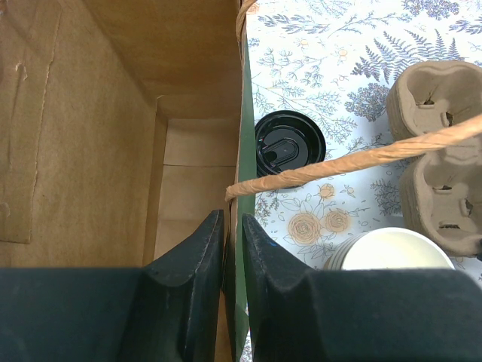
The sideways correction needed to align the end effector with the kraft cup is 12.3 cm to the right.
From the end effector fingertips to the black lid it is 23.4 cm.
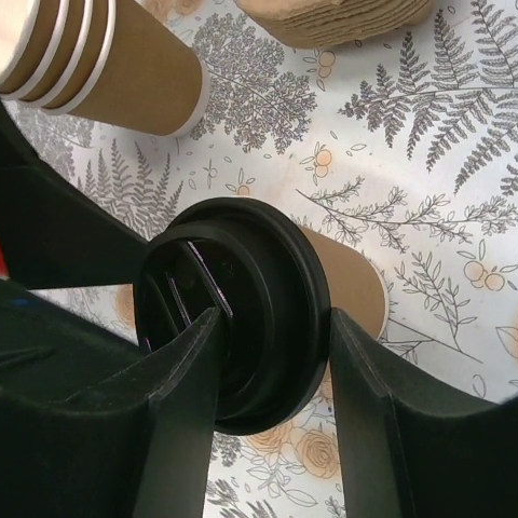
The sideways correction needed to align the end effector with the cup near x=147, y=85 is 8.1 cm to the left.
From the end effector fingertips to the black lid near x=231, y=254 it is 2.8 cm.
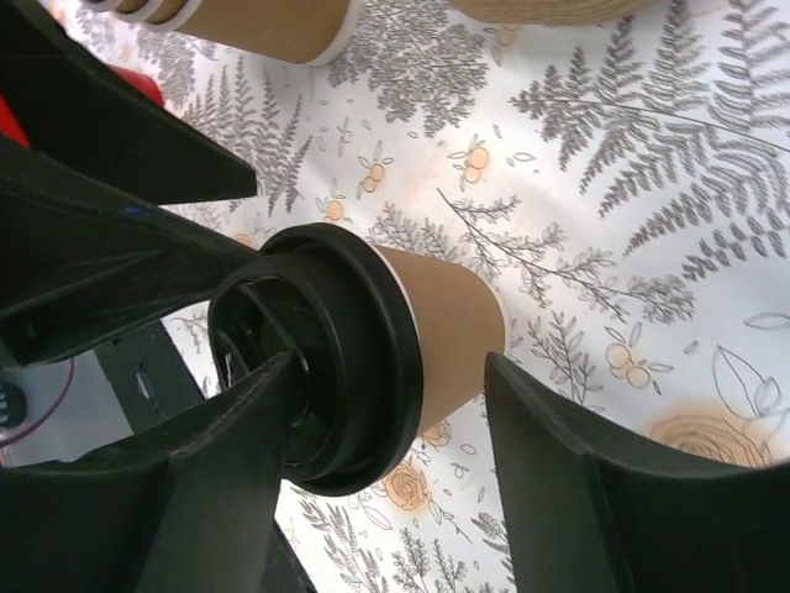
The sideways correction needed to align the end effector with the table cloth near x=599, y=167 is 8.1 cm to the right.
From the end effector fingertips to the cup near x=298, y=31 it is 18.8 cm.
